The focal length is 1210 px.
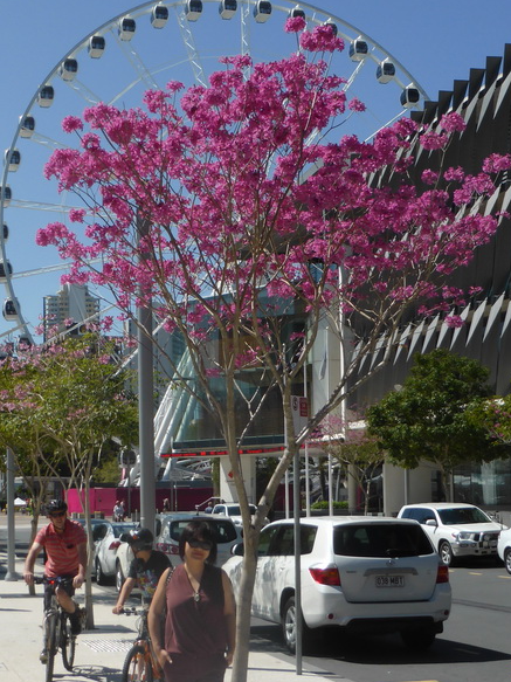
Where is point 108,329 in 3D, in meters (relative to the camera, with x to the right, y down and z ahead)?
(-2.33, -0.18, 19.09)

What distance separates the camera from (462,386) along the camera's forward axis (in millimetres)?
40414

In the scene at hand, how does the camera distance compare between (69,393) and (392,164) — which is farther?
(69,393)

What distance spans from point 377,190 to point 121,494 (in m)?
49.6

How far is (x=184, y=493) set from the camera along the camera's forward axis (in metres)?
58.7

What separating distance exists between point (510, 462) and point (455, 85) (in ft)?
55.5

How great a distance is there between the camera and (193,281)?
431 inches

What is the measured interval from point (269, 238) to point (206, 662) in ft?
14.8

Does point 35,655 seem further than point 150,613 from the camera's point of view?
Yes

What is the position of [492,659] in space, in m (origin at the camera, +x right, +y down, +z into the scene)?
(2.64, 3.54, 13.43)

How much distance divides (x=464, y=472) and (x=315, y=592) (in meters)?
38.8

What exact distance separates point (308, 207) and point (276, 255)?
548 mm

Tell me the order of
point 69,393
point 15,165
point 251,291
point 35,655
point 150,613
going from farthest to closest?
point 15,165 > point 69,393 > point 35,655 > point 251,291 > point 150,613

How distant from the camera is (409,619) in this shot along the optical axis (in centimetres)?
1345

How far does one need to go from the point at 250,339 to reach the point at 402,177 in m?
35.0

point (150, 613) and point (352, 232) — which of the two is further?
point (352, 232)

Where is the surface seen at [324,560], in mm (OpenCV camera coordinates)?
(770, 2452, 13441)

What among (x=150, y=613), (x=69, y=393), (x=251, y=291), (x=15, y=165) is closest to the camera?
(x=150, y=613)

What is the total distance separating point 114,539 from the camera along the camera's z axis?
24.6 metres

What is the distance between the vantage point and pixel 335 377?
62547mm

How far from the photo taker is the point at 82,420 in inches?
804

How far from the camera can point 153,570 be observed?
1061 cm

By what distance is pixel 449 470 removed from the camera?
41768 mm
